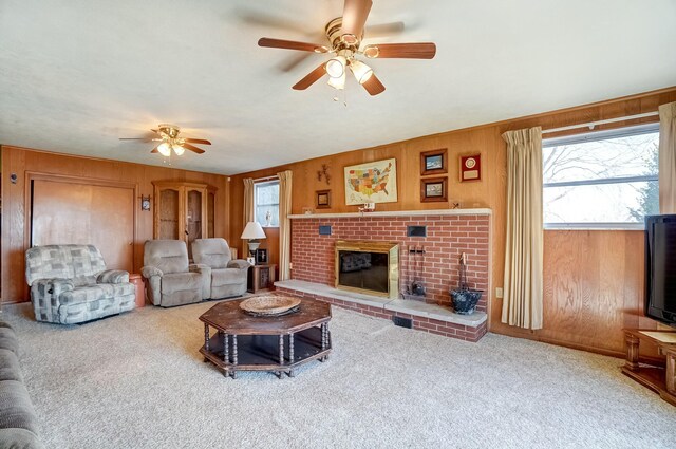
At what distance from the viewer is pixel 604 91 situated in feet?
8.71

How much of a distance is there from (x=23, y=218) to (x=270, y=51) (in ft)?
16.9

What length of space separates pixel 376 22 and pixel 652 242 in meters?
2.70

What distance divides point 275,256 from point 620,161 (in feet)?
17.0

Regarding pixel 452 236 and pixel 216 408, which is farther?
pixel 452 236

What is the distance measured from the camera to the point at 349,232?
4684 mm

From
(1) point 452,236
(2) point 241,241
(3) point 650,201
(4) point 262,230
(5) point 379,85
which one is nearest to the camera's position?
(5) point 379,85

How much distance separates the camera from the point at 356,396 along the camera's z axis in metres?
2.10

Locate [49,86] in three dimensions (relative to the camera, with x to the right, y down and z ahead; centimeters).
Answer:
(-241, -115, 255)

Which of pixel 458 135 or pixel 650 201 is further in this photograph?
pixel 458 135

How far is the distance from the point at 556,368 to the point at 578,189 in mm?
1721

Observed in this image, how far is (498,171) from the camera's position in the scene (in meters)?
3.43

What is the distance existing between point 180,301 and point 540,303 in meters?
4.57

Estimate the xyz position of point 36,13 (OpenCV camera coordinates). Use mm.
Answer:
(-1659, -1162, 1683)

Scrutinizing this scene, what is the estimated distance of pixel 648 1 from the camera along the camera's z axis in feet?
5.28

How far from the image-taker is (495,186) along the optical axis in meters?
3.44

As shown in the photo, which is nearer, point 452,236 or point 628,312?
point 628,312

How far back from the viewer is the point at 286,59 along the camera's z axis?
2.17m

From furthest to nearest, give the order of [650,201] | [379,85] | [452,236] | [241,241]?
1. [241,241]
2. [452,236]
3. [650,201]
4. [379,85]

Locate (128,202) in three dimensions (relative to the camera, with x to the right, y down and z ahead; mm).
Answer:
(-3834, -406, 5594)

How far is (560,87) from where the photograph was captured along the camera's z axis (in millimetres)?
2580

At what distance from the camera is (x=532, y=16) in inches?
67.9

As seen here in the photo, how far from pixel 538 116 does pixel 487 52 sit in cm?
157
